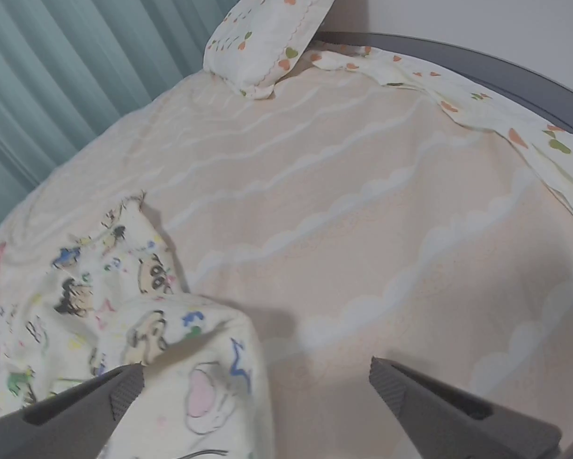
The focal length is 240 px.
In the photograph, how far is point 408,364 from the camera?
0.330 ft

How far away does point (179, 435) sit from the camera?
9.4 cm

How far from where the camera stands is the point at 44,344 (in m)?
0.134

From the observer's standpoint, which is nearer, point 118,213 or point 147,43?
point 118,213

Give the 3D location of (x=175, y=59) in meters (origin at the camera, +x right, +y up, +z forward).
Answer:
(-0.565, 0.931, 1.073)

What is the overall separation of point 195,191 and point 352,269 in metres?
0.182

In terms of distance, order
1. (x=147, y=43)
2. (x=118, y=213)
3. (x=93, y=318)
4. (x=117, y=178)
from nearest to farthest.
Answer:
(x=93, y=318), (x=118, y=213), (x=117, y=178), (x=147, y=43)

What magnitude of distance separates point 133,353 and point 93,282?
11.8 cm

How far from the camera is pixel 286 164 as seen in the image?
9.60 inches

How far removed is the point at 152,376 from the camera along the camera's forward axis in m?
0.114

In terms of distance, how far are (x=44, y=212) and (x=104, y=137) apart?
0.453m

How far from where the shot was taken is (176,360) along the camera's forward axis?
11.4 cm

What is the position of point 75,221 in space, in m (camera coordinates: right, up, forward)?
(-0.345, 0.019, 0.310)

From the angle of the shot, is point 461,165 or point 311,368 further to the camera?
point 461,165

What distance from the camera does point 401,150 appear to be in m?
0.204

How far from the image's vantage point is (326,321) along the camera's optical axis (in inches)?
5.06

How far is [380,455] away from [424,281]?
89 mm

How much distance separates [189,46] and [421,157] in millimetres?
1423

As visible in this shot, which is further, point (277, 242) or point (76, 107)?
point (76, 107)

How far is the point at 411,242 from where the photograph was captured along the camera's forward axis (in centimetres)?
14.4

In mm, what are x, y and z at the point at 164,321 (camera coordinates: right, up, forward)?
(-64, -49, 113)

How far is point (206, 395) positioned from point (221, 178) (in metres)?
0.205

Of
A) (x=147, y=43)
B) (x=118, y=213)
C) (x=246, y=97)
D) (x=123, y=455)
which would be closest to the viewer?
(x=123, y=455)
